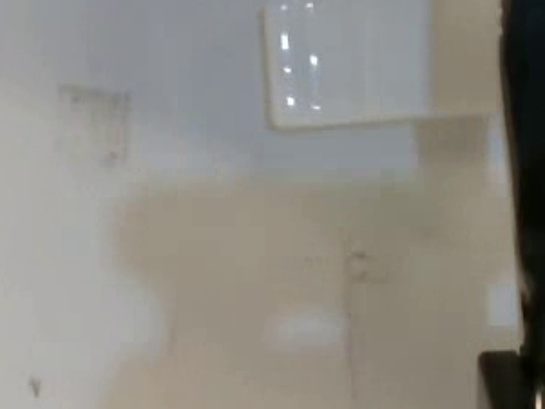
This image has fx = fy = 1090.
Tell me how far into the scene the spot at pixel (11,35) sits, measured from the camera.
approx. 28.5 cm

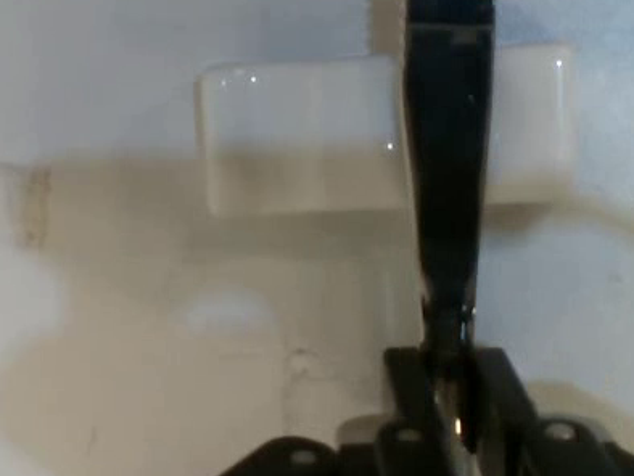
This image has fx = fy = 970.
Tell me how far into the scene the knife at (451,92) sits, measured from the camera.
approx. 17.0 cm

